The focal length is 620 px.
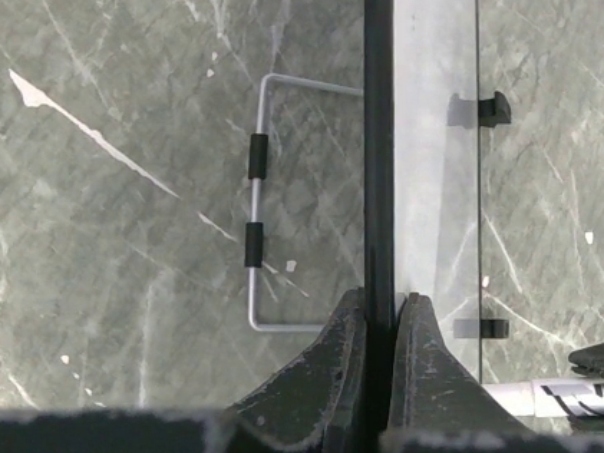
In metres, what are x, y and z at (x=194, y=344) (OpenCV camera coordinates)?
(-0.058, 0.066, 0.360)

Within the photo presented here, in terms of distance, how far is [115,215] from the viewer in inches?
13.89

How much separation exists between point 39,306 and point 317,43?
0.217m

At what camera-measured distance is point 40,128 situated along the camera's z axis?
345 millimetres

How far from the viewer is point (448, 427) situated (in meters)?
0.071

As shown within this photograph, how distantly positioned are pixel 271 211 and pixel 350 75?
10.4cm

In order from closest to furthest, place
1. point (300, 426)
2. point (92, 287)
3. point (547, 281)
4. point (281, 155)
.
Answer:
point (300, 426)
point (92, 287)
point (281, 155)
point (547, 281)

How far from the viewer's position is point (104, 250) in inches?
13.75

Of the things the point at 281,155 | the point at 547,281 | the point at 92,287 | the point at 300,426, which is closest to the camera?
the point at 300,426

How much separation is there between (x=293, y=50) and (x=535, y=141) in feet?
0.636

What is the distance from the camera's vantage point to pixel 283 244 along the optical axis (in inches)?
14.97

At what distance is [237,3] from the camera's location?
15.03 inches

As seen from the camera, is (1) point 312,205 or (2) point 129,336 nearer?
(2) point 129,336

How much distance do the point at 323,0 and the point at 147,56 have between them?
0.116m

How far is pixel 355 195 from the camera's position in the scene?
1.302 ft

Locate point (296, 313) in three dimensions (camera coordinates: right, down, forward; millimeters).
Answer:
(-2, 52, 380)

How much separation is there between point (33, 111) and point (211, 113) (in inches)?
3.49

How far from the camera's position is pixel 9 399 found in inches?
13.04

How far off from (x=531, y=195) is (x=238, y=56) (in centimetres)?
22.9

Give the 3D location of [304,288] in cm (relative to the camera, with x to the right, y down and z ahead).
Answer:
(0.3, 3.8, 38.2)

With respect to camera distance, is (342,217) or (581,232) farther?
(581,232)

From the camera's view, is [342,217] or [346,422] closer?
[346,422]

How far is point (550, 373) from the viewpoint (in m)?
0.437
